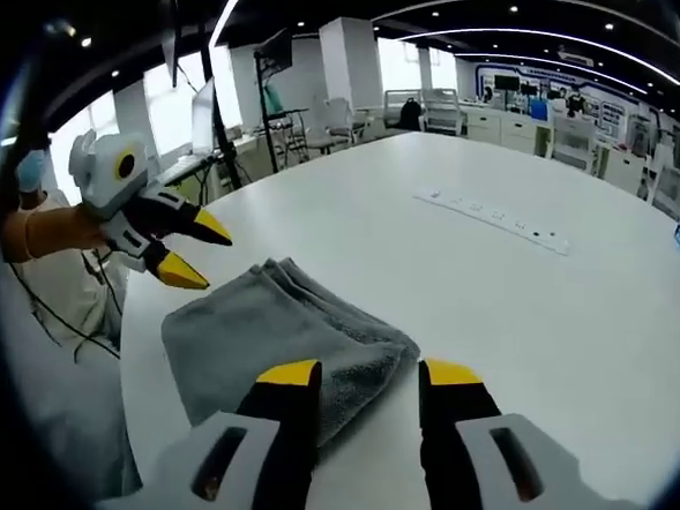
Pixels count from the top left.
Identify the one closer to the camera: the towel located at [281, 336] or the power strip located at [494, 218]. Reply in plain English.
Of the two, the towel located at [281, 336] and the power strip located at [494, 218], the one nearest the camera is the towel.
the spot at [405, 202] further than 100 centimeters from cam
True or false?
false
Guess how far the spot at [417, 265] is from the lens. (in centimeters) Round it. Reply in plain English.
The camera sees the spot at [417, 265] at a depth of 28 centimeters.
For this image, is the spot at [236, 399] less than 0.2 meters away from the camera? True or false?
true
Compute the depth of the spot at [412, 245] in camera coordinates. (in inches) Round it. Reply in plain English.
The camera sees the spot at [412, 245] at a depth of 12 inches.
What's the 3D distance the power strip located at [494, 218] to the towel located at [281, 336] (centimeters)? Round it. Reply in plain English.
The power strip located at [494, 218] and the towel located at [281, 336] sit about 35 centimeters from each other.
